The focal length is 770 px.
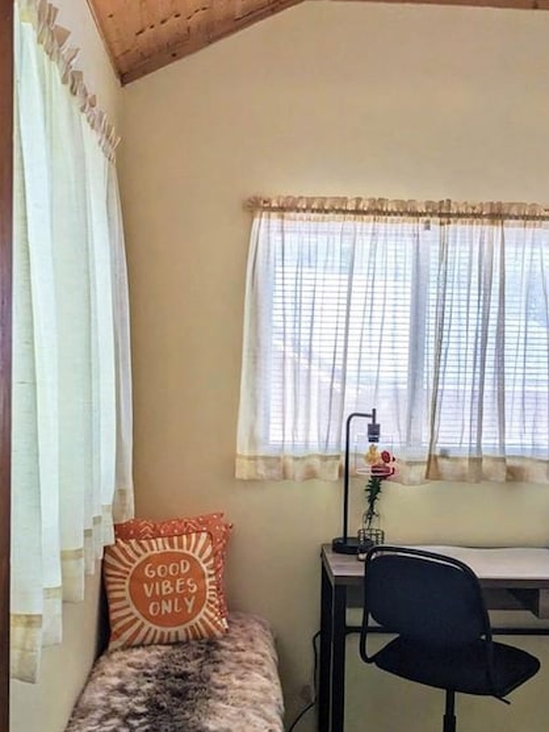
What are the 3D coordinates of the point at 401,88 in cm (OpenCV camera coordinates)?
(50, -109, 312)

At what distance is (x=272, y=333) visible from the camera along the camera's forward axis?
302cm

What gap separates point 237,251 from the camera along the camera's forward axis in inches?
121

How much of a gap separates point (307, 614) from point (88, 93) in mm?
2072

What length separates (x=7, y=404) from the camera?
0.99 metres

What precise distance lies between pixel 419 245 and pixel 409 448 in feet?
2.63

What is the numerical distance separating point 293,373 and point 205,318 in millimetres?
413

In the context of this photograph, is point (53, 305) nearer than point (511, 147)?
Yes

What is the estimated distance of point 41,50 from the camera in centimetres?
164

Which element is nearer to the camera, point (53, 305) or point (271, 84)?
point (53, 305)

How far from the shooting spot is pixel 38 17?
161 centimetres

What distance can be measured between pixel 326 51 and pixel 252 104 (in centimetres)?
36

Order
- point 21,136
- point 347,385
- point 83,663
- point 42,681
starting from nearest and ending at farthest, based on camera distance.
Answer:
point 21,136
point 42,681
point 83,663
point 347,385

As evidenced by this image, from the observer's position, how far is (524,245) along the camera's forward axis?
3069 millimetres

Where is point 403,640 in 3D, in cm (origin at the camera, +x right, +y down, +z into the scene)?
(45, 95, 260)

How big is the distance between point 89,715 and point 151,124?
7.02ft

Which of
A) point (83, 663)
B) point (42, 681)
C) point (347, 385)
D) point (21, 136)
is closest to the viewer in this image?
point (21, 136)

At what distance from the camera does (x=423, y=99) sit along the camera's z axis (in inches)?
123

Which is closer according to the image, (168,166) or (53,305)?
(53,305)

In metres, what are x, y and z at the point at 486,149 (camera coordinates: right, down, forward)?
(0.85, -0.86, 3.12)

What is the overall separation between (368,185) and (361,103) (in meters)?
0.32

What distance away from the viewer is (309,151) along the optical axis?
3.09 m

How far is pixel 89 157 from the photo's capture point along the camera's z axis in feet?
7.29
